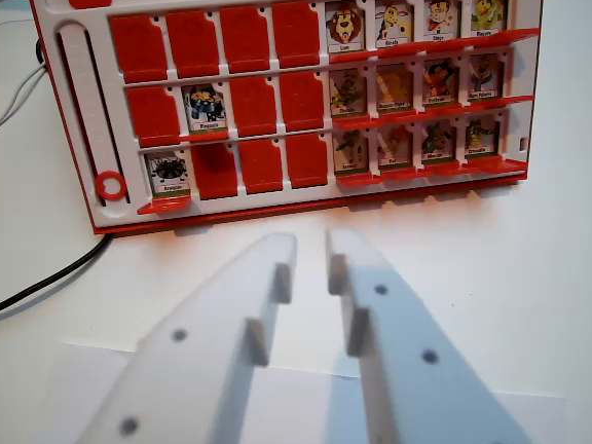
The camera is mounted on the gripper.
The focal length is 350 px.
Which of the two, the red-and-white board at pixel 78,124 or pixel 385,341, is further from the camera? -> Farther: the red-and-white board at pixel 78,124
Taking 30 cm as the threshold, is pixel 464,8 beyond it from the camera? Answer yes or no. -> no
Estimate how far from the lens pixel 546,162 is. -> 27.7 cm or so.
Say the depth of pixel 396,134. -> About 24.8 cm from the camera.
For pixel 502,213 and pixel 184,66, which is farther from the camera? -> Looks like pixel 502,213.
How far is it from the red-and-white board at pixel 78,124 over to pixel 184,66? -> Roughly 7.5 cm.
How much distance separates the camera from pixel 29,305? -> I'd estimate 23.0 cm.
